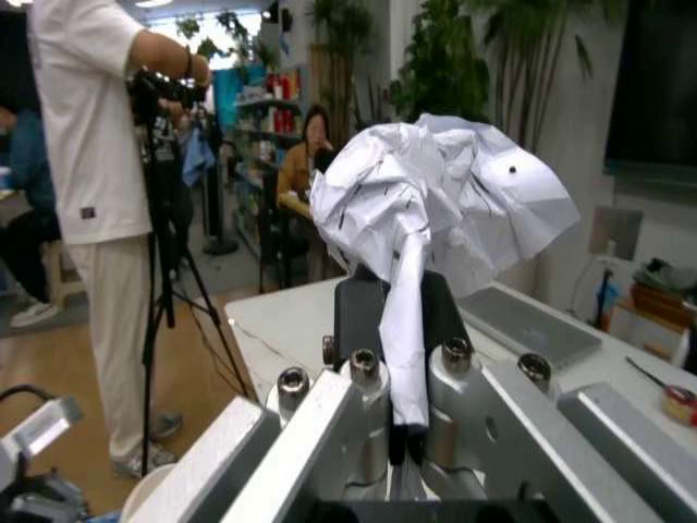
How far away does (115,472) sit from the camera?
1421mm

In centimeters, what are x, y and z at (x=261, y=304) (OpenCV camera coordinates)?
(-23.6, 8.7, 98.2)

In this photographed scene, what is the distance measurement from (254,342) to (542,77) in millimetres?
2424

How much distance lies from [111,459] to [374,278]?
170.3cm

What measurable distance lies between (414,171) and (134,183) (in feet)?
4.249

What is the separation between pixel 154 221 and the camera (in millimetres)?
1323

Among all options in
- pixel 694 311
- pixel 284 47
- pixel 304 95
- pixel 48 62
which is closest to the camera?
pixel 48 62

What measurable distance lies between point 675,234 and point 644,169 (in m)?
0.324

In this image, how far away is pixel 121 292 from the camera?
1237 mm

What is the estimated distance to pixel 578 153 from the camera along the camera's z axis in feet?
7.762

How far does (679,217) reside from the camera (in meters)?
1.905

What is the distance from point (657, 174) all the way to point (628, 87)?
0.399 metres

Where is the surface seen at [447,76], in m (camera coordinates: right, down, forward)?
(0.771, -1.067, 2.687)

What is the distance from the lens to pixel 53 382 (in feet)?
6.584

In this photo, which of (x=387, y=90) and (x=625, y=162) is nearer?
(x=625, y=162)

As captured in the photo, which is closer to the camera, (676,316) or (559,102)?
(676,316)

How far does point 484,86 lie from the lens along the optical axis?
8.622 ft

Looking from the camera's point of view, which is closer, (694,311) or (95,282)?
(95,282)

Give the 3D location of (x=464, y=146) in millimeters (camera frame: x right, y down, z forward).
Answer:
(51, -38, 152)

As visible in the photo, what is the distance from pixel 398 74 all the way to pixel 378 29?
25.64 inches

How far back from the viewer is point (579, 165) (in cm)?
236.6

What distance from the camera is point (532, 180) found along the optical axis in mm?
145

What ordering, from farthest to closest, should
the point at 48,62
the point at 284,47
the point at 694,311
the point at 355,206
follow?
1. the point at 284,47
2. the point at 694,311
3. the point at 48,62
4. the point at 355,206
